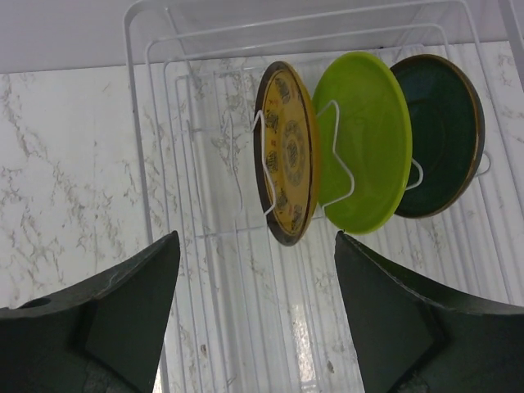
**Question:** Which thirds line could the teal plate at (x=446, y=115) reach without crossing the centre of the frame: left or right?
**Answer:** right

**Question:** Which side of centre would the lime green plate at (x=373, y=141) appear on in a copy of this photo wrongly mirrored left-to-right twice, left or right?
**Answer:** right

